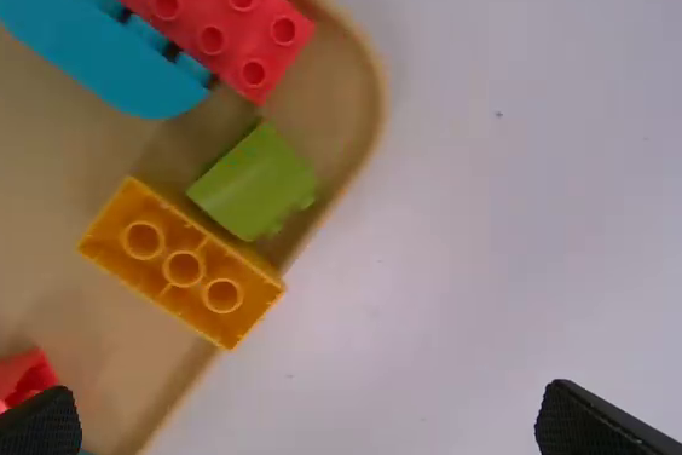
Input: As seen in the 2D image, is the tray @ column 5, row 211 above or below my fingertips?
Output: above
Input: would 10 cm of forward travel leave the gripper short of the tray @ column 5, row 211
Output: no
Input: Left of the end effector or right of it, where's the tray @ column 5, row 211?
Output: left
